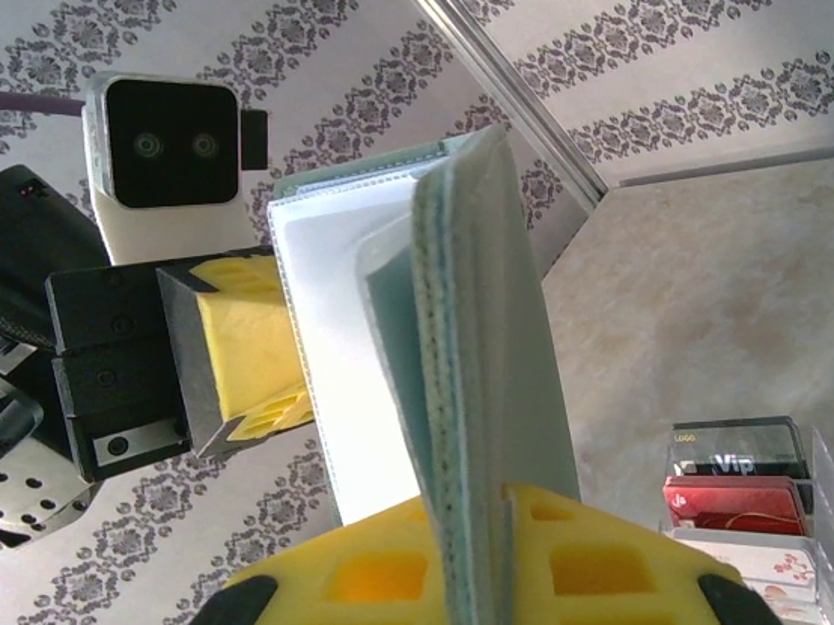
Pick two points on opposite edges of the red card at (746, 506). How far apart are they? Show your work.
Real span ~ 8.7 cm
Opposite edges: (667, 506), (801, 506)
Span in pixels = 801 - 667 = 134 px
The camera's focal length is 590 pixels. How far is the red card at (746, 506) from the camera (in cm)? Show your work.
Distance = focal length * real span / span in pixels = 590 * 8.7 / 134 = 38.3 cm
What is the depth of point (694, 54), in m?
0.66
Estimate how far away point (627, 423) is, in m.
0.56
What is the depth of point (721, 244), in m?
0.65
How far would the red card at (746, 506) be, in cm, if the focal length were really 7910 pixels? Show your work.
Distance = focal length * real span / span in pixels = 7910 * 8.7 / 134 = 513.6 cm
